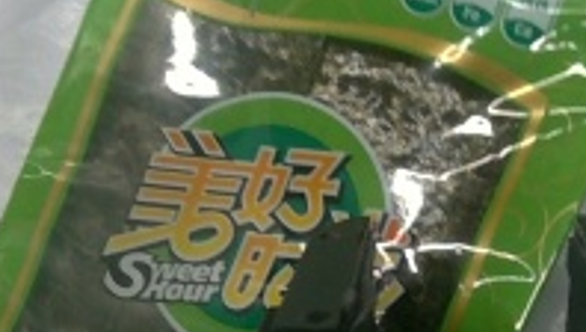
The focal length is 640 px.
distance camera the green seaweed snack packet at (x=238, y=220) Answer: around 12.6 centimetres
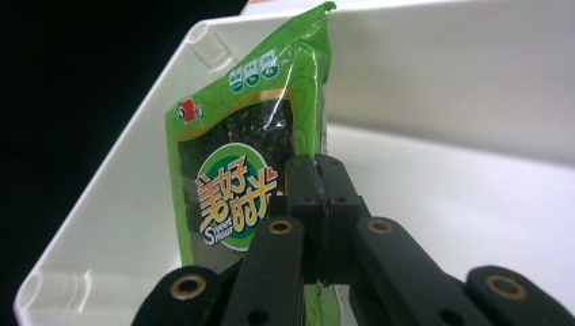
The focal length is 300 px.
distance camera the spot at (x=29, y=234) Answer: around 85.1 centimetres
